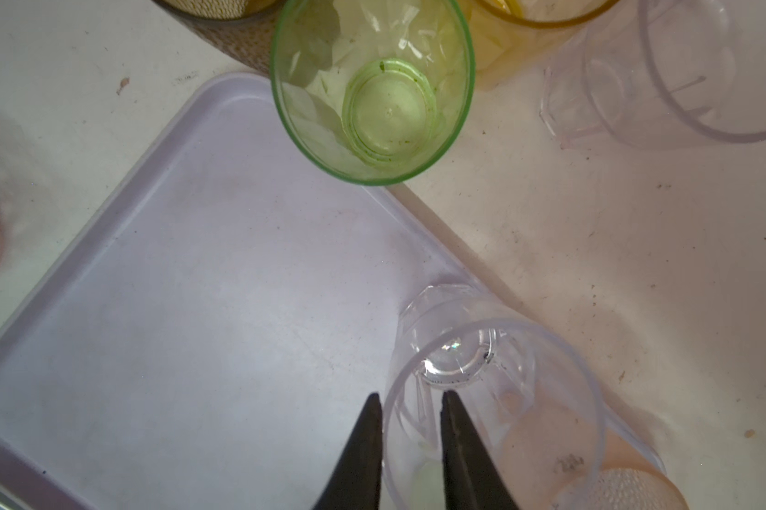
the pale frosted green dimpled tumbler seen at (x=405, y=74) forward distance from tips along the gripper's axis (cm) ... 14
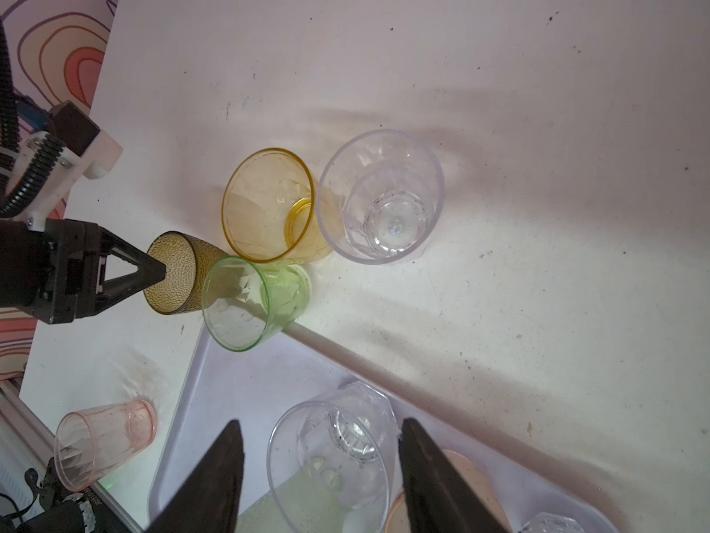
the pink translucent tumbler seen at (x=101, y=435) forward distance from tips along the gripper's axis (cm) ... 15
